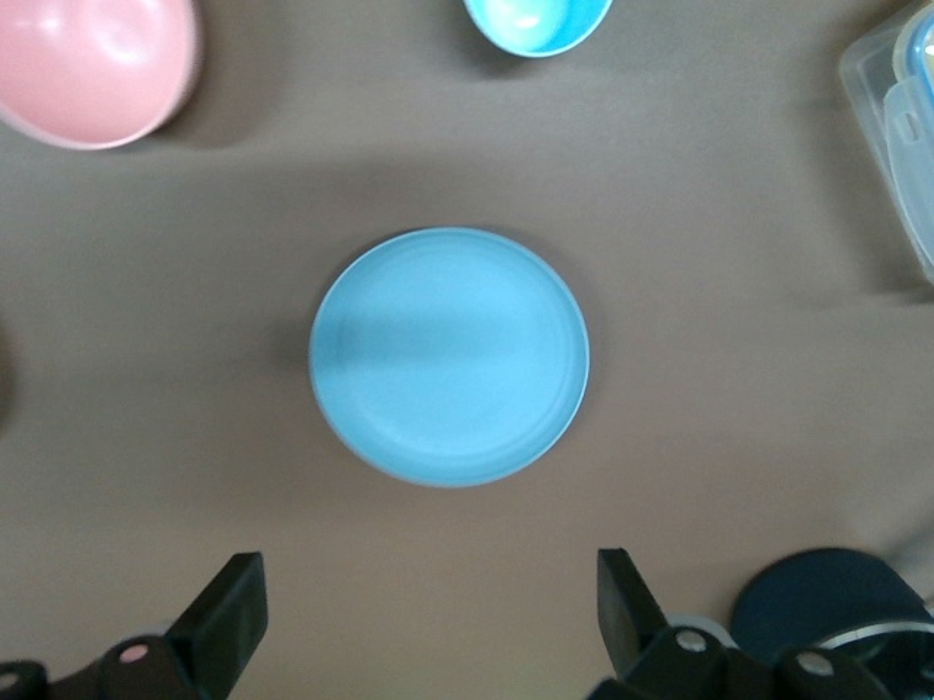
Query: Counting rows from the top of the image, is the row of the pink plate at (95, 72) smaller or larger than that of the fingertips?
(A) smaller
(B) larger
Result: (A) smaller
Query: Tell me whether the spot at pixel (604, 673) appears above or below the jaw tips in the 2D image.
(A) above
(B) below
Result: (B) below
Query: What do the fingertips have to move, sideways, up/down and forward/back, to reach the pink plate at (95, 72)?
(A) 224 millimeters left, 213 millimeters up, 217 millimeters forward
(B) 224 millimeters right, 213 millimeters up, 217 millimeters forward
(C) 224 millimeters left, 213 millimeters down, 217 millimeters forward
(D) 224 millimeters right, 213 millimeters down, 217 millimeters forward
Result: (A) 224 millimeters left, 213 millimeters up, 217 millimeters forward
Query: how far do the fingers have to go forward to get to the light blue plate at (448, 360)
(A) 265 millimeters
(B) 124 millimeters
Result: (A) 265 millimeters
